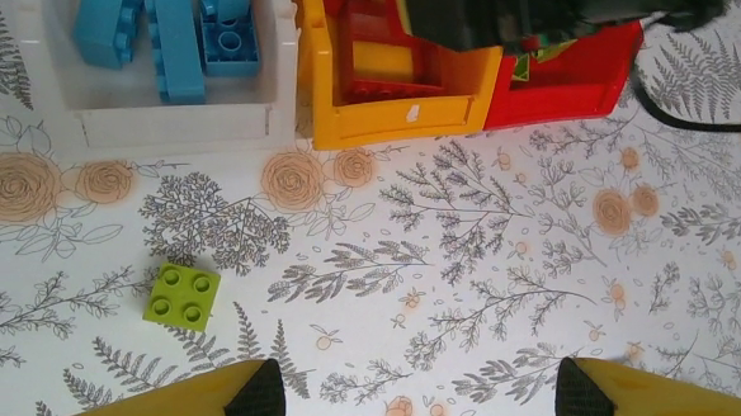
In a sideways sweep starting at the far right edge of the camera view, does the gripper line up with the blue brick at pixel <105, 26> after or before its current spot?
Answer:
after
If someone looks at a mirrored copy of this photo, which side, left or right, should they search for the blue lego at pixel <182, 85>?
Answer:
right
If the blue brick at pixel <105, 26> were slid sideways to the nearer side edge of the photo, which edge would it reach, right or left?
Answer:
left
